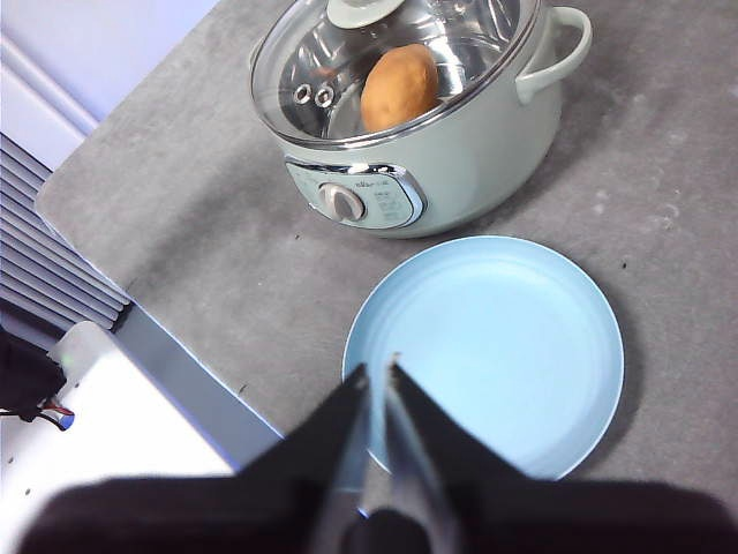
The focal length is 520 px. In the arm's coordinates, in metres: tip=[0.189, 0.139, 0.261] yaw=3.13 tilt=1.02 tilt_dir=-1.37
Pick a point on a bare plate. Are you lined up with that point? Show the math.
Bare plate: at (552, 290)
Going straight down, the gripper lands at: (501, 536)
Gap right in the picture ≈ 0.061 m
Gap up in the picture ≈ 0.161 m
Picture right, in the arm's axes = (cos(yaw), sin(yaw)) = (cos(3.13), sin(3.13)) = (-1.000, 0.012)
Picture up, in the arm's axes = (-sin(yaw), cos(yaw)) = (-0.012, -1.000)
Move = gap right × picture right + gap up × picture up = 0.061 × (-1.000, 0.012) + 0.161 × (-0.012, -1.000) = (-0.063, -0.160) m
Target = tip + move = (0.189, 0.139) + (-0.063, -0.160) = (0.126, -0.021) m
Length of the move = √((-0.063)² + (-0.160)²) = 0.172 m
Lined up (within 0.02 m)? 0.172 ≥ 0.02, so no
